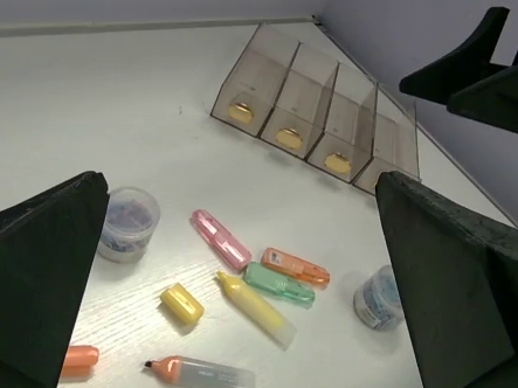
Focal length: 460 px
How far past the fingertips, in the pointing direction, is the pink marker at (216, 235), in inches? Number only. 6.1
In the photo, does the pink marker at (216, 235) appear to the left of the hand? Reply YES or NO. YES
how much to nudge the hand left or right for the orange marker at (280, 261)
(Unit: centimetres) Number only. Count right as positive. 3.1
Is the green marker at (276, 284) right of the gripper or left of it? right
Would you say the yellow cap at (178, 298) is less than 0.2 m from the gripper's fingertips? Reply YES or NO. NO
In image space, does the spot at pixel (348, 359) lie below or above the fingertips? below
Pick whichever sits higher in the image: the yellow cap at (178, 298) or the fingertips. the fingertips
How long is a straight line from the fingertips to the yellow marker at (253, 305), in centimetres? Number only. 36.4
